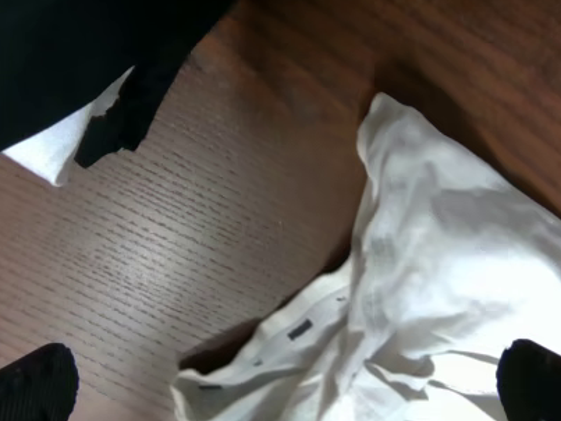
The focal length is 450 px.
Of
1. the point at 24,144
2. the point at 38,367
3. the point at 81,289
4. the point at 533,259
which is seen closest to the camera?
the point at 38,367

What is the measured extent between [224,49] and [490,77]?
0.120 meters

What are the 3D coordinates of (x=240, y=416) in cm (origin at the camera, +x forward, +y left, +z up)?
(25.0, 2.2, -11.3)

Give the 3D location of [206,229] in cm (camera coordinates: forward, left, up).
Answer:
(22.0, 3.6, -0.9)

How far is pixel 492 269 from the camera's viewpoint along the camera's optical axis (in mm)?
199

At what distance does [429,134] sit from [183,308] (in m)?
0.146

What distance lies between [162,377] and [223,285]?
0.208ft

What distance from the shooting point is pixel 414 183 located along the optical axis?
200mm

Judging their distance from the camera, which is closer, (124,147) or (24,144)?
(24,144)

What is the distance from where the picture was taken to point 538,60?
20.1 centimetres

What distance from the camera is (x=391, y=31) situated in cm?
19.6

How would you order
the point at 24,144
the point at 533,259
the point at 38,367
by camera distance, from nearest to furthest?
1. the point at 38,367
2. the point at 24,144
3. the point at 533,259

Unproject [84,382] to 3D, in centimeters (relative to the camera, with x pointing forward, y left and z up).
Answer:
(24.1, 10.4, -9.1)

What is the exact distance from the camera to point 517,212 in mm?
202

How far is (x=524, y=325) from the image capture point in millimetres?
206

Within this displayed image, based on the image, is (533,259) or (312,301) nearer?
(533,259)

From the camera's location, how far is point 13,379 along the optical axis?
0.247 ft

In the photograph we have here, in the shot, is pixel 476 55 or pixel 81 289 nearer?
pixel 476 55

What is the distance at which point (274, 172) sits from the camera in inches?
8.36

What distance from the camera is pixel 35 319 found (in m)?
0.230

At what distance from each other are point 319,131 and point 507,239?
0.315ft

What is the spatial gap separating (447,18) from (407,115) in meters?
0.046

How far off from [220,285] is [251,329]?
0.097ft
